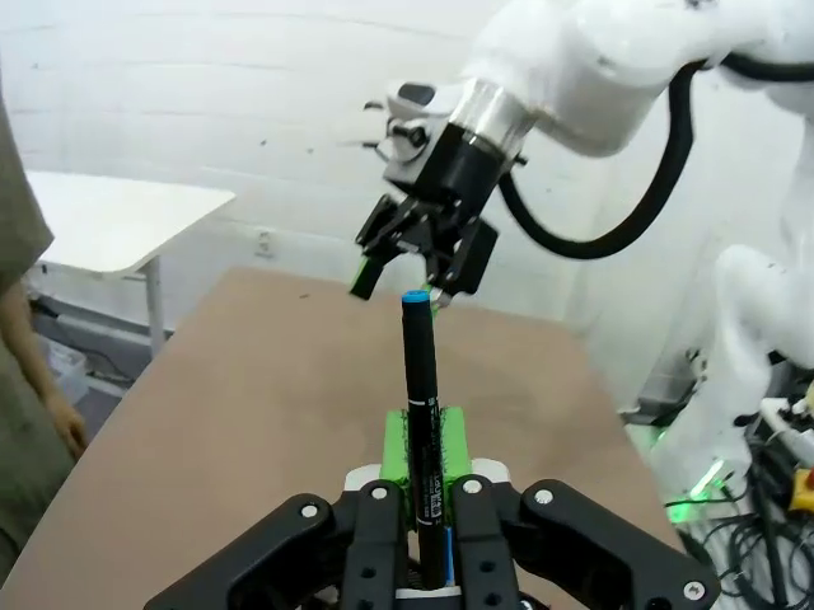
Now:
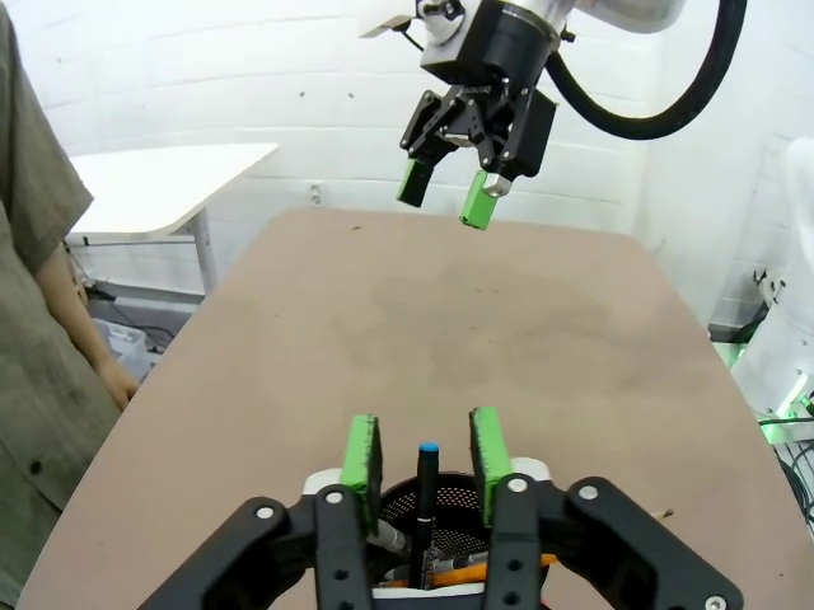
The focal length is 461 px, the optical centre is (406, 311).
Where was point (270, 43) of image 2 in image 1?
[240, 87]
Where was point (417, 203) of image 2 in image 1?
[366, 297]
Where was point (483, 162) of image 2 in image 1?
[429, 276]
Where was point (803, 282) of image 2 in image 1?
[722, 379]
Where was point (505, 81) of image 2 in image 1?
[457, 204]
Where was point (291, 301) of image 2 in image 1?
[238, 366]
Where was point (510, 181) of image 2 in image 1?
[452, 295]
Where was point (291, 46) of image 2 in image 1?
[261, 93]
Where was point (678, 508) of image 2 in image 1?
hidden
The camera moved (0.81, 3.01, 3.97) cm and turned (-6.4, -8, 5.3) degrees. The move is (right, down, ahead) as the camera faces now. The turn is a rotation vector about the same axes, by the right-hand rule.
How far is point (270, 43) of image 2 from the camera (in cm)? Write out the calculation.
Same point in image 1: (240, 87)
Lens distortion: too large to triangulate
Depth ≈ 142.4 cm
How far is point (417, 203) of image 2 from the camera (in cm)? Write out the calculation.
Same point in image 1: (366, 297)
Lens distortion: small
Corrected for the turn = (366, 297) rotated by (6.4, 8, -5.3) degrees = (427, 246)
Disparity in y = 246 − 203 = 43 px
Pixels from centre = 246 − 311 = -65 px
Depth = (focal length × move down − pixels from centre × move ahead) / disparity = (461 × 3.01 − (-65) × 3.97) / 43 = (1387.61 − (-258.05)) / 43 = 1645.66 / 43 = 38.3 cm
